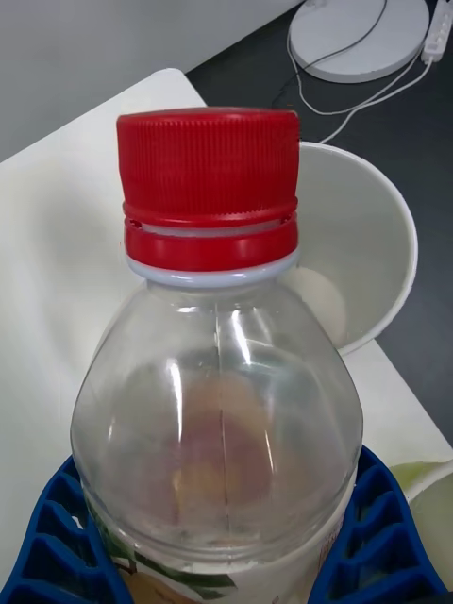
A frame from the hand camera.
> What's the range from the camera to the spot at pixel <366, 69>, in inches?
It's 60.1in away.
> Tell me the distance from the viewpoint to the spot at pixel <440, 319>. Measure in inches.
I'd estimate 46.6in.
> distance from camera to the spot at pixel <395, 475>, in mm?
Roughly 402mm.
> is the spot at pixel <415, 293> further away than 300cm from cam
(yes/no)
No.
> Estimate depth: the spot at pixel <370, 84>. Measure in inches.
The camera is 61.0in from the spot at pixel <370, 84>.
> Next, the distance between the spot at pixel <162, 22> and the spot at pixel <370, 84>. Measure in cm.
About 92.1cm, straight-line.
